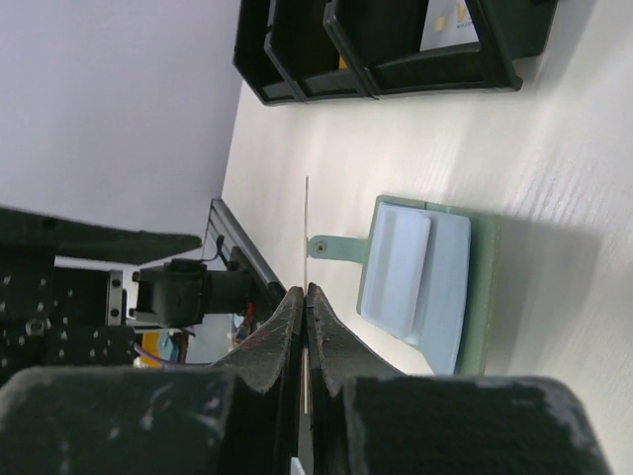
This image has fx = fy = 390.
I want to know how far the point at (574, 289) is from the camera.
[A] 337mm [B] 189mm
[B] 189mm
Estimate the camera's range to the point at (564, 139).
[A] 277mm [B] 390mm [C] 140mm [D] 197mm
[D] 197mm
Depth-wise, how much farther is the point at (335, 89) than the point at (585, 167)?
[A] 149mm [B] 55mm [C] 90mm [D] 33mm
[A] 149mm
